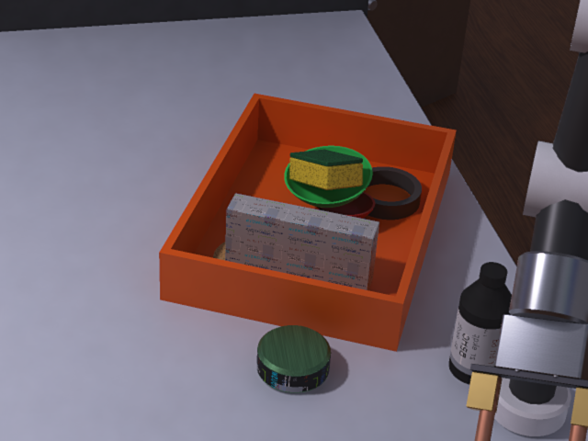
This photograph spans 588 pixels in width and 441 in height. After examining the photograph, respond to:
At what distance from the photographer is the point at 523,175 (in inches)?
113.03

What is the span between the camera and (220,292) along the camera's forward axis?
1450mm

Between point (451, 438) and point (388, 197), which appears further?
point (388, 197)

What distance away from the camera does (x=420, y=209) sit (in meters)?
1.663

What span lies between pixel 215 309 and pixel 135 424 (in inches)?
8.16

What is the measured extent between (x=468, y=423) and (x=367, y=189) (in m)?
0.455

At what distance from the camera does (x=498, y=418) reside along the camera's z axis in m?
1.336

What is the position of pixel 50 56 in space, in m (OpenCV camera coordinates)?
(-0.400, -0.269, 1.961)

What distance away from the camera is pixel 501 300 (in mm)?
1329

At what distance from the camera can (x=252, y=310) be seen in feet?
4.769

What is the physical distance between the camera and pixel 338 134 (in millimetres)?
1742

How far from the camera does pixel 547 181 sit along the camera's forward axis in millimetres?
1035

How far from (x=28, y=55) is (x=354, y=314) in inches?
32.93

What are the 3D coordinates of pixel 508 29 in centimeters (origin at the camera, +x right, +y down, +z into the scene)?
(62.5, -55.5, 348.0)

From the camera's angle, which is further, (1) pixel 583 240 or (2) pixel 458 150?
(2) pixel 458 150

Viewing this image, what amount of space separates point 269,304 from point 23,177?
455 mm

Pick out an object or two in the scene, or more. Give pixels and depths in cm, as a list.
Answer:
- can [293, 358]: 136.0 cm
